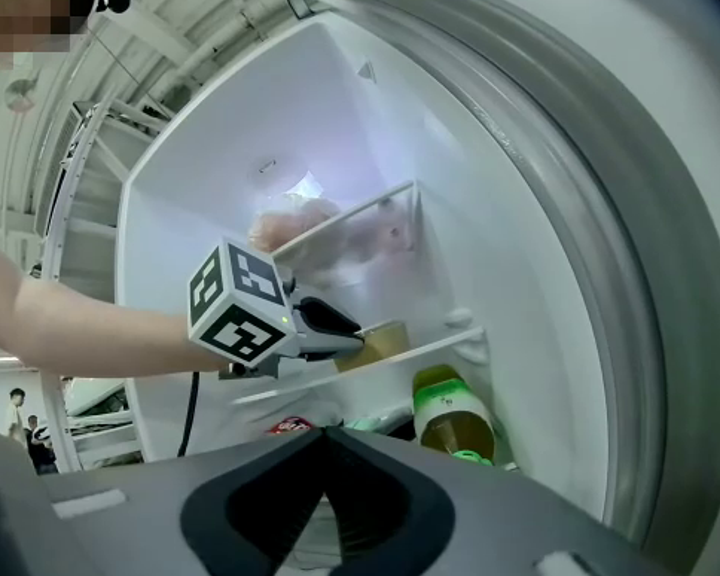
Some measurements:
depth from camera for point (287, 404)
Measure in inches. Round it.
18 in.

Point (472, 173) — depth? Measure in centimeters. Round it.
15 cm.

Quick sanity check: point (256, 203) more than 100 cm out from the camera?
Nope.

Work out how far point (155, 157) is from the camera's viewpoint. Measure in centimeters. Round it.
27 cm.

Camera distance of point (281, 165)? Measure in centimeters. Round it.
42 cm.

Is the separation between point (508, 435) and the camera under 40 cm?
Yep.

